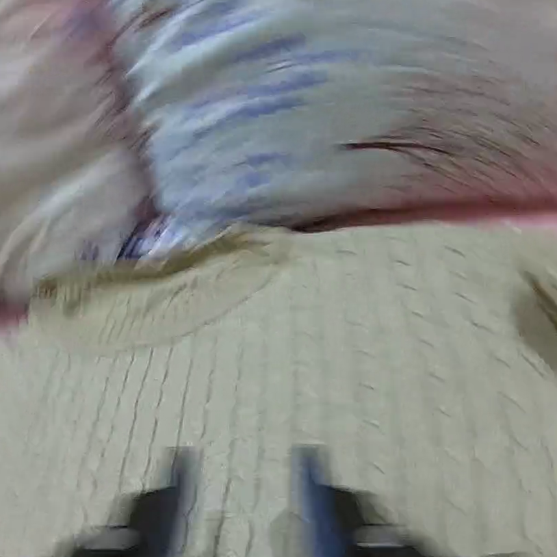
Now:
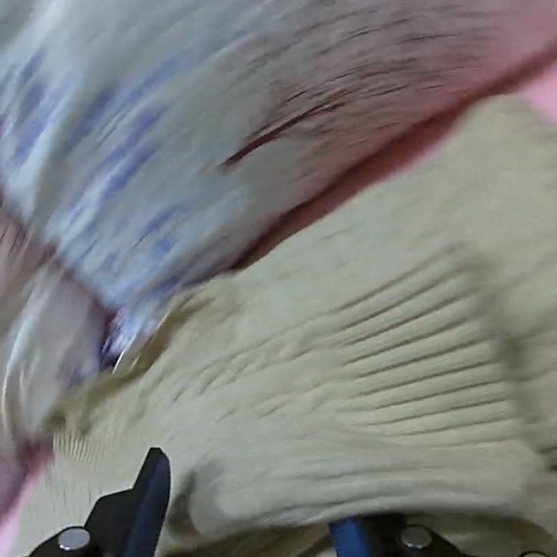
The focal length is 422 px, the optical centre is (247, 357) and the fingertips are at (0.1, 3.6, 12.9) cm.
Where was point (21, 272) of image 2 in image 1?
[102, 138]
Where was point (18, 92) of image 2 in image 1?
out of view
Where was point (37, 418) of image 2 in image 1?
[31, 275]
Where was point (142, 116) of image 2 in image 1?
[306, 75]
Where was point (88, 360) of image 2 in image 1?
[112, 245]
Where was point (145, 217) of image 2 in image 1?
[253, 150]
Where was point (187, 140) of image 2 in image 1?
[326, 112]
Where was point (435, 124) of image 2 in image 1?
[501, 205]
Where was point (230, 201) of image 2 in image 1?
[328, 176]
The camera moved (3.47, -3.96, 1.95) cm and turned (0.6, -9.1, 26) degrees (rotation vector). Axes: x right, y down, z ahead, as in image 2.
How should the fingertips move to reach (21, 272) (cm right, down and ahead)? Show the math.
In image 1: (102, 138)
Lens distortion: too large to triangulate
Estimated depth ≈ 27.2 cm
Right of the camera ≈ -16.5 cm
Down from the camera ≈ -6.2 cm
From the fingertips = (right, down, depth) - fingertips = (-16.5, -6.2, 27.2) - (0.1, 3.6, 12.9) = (-16.6, -9.8, 14.3) cm
Would closing now pinch that exact spot? no
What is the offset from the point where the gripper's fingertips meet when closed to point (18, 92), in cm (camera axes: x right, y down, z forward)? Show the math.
In image 1: out of view, so can't triangulate
Estimated depth ≈ 14.6 cm
Right of the camera ≈ -10.6 cm
Down from the camera ≈ -12.3 cm
From the fingertips = (right, down, depth) - fingertips = (-10.6, -12.3, 14.6) - (0.1, 3.6, 12.9) = (-10.7, -15.9, 1.7) cm
Would closing now pinch that exact spot? no
